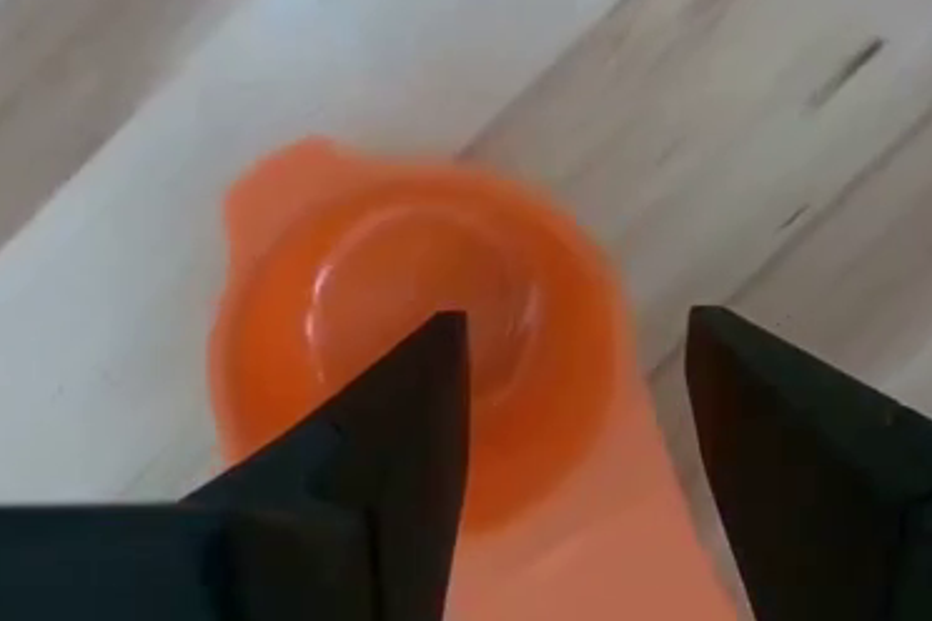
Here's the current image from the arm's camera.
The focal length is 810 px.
Query: Relative to the hand, does the orange measuring cup fall on the left or right?
Result: left
Query: Would the orange measuring cup remain out ahead of the end effector after it moves 0.07 m forward?
Result: No
